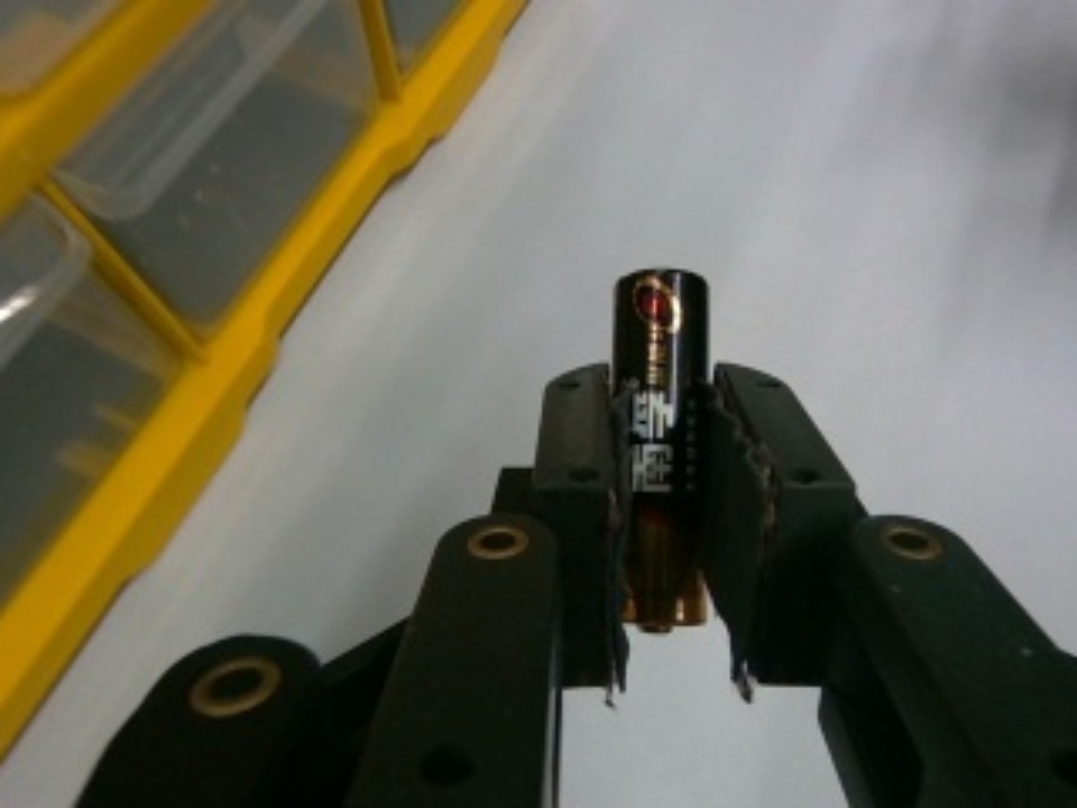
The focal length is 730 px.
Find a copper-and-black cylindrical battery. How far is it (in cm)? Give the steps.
Position in the image: (657, 311)
Edge pixels: (661, 271), (661, 631)
Apparent span = 631 - 271 = 360 px
Actual span ≈ 5.1 cm
Distance = focal length · actual span / apparent span = 730 · 5.1 / 360 = 10.3 cm
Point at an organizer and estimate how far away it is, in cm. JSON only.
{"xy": [153, 159], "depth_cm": 16.5}
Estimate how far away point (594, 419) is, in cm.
9.2
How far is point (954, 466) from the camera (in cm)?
25.0
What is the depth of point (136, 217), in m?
0.176
